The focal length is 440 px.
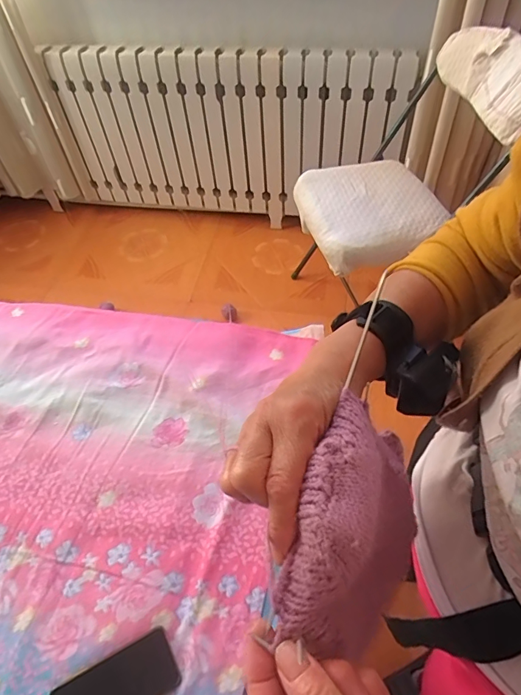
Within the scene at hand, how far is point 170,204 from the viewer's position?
1.92 m

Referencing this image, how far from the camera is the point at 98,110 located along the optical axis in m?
1.65

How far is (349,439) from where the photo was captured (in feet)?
0.78

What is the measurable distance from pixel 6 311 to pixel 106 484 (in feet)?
1.84

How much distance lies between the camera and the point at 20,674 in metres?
0.61

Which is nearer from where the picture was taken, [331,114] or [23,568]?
[23,568]

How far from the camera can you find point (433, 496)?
368 millimetres

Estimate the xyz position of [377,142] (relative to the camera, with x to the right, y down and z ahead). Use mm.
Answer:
(390, -684, 1474)

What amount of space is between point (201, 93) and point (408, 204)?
81.5cm

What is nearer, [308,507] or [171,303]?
[308,507]

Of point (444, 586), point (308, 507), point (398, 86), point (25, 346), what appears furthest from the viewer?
point (398, 86)

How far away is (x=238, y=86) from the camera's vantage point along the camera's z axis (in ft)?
4.84

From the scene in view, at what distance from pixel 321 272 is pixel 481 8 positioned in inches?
34.51

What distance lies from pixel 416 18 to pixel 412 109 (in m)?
0.27

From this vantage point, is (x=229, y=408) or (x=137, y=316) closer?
(x=229, y=408)

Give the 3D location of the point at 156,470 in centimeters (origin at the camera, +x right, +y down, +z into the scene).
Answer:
(-18.2, 21.6, 77.6)

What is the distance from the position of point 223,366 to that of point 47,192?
167.6 cm

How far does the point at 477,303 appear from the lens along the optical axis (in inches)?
14.75

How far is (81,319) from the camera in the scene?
1008 millimetres

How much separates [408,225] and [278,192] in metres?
0.72

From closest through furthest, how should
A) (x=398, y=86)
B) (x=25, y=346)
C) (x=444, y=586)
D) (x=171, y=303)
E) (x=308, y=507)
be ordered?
(x=308, y=507) < (x=444, y=586) < (x=25, y=346) < (x=398, y=86) < (x=171, y=303)

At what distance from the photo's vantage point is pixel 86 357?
0.94 metres

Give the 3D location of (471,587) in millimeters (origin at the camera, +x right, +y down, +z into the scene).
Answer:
(156, 177, 327)
